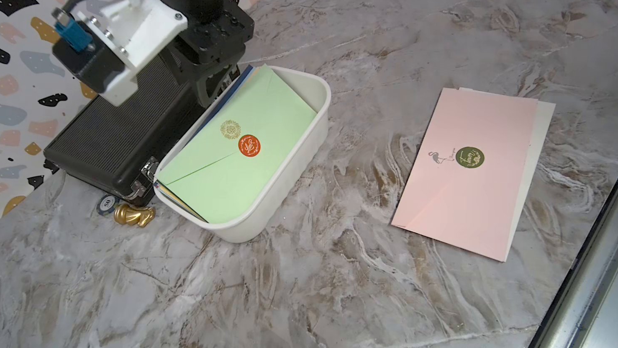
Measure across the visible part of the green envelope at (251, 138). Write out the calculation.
Physical size ≈ 21.9 cm
Opposite edges: (185, 209), (295, 93)
Size in the image = √((295 − 185)² + (209 − 93)²) = 160 px
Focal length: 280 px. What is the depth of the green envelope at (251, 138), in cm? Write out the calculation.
Depth = focal length × physical size ÷ size in the image = 280 × 21.9 ÷ 160 = 38.3 cm
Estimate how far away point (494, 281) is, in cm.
27.4
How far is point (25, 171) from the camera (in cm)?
52.0
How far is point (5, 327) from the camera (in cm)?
38.0
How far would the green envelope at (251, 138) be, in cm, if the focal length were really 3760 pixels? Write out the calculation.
Depth = focal length × physical size ÷ size in the image = 3760 × 21.9 ÷ 160 = 514.6 cm
